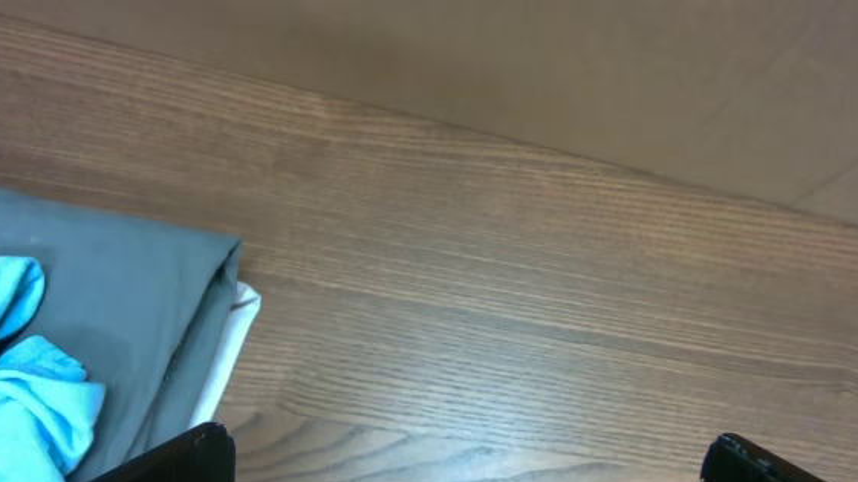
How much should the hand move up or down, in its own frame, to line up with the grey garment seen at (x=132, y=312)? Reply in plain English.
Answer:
The gripper should go 1.9 in down.
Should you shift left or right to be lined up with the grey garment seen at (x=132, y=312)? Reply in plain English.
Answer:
Left, judging by the image.
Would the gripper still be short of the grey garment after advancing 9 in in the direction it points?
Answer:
no
